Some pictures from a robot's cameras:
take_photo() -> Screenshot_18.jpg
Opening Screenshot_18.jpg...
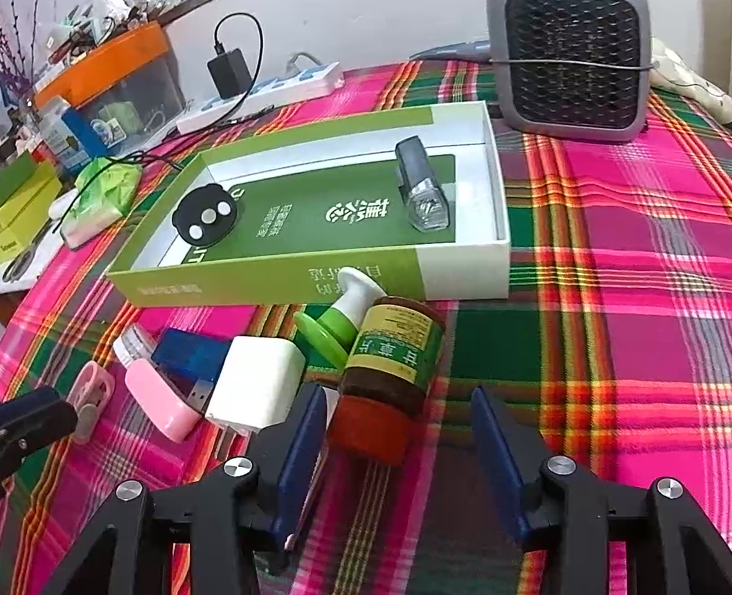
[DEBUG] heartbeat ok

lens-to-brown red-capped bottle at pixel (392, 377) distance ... 121 mm
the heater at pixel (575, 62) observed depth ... 184 mm
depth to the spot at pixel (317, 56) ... 577 mm
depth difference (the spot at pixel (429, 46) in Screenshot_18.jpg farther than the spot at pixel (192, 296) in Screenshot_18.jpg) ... 321 mm
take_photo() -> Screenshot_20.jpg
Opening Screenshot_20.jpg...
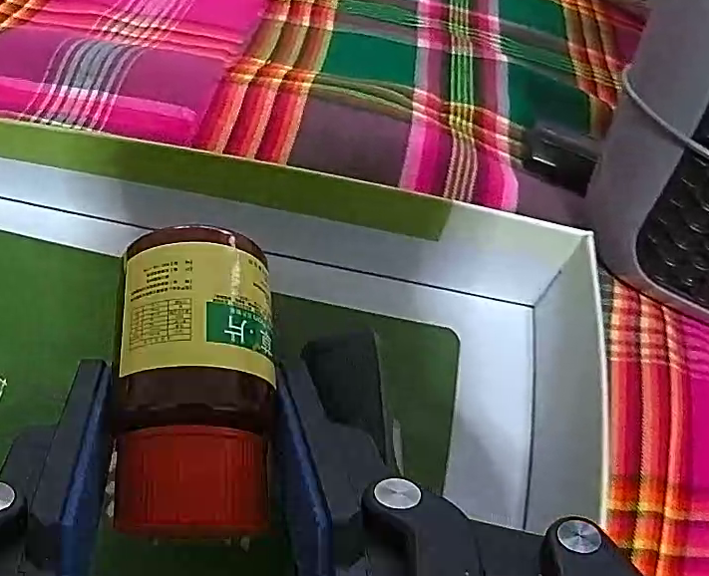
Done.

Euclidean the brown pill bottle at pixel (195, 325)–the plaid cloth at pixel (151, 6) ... 194 mm
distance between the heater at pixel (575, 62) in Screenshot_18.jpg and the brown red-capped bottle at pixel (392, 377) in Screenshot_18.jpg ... 227 mm
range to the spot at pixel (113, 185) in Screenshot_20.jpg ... 151 mm
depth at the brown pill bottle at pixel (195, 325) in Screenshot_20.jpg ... 102 mm
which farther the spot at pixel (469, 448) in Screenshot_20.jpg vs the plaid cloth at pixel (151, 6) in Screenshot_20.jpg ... the plaid cloth at pixel (151, 6) in Screenshot_20.jpg
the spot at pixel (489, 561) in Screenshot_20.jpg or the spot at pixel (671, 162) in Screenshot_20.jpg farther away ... the spot at pixel (671, 162) in Screenshot_20.jpg
